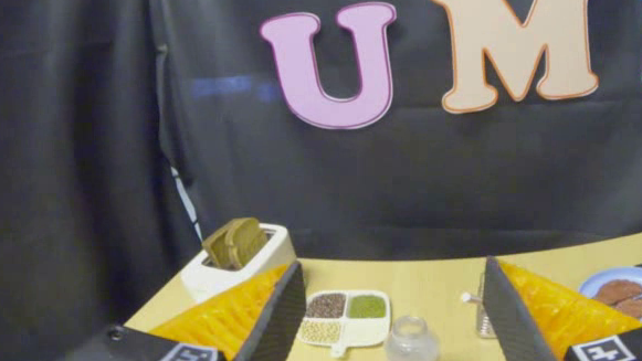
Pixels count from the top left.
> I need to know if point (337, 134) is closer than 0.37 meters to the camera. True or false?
false
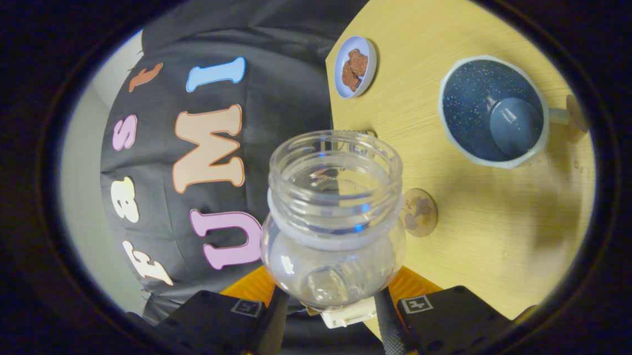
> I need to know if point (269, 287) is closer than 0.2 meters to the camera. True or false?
true
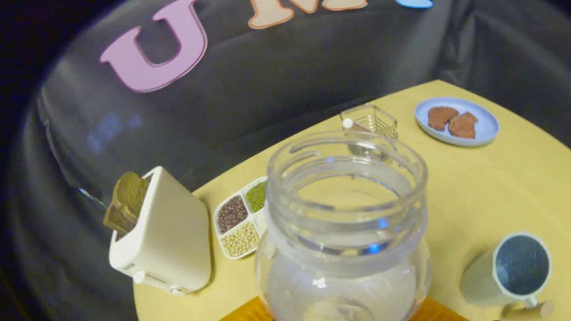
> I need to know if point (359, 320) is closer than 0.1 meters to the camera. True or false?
true
